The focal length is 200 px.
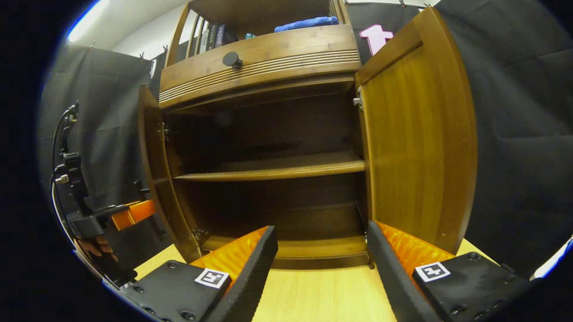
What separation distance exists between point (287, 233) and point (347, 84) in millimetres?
635

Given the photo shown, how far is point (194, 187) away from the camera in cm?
68.0

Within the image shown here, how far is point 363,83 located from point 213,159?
0.702 meters

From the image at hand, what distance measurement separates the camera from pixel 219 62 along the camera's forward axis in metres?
0.451

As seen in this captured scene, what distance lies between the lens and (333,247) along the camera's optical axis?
566 mm

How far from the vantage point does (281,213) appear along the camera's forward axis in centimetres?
91.3

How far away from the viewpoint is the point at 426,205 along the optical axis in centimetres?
17.9

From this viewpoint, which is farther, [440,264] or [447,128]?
[447,128]

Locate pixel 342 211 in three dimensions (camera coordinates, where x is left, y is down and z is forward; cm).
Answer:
(-25.0, 26.9, 83.4)

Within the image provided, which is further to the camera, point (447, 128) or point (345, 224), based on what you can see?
point (345, 224)

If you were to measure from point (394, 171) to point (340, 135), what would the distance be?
55.9 cm

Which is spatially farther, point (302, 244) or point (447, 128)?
point (302, 244)

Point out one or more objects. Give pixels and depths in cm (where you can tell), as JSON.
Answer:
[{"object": "blue cloth", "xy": [306, 23], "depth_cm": 42.2}, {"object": "wooden shoe cabinet", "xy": [266, 60], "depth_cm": 42.2}, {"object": "round knob", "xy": [231, 60], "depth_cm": 39.6}, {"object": "table", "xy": [320, 296]}]

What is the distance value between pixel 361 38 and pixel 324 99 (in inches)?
28.43

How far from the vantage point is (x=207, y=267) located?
0.293ft

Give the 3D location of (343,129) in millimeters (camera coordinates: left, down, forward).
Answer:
(-252, -158, 806)

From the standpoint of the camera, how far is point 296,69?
410mm

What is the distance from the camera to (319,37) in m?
0.389
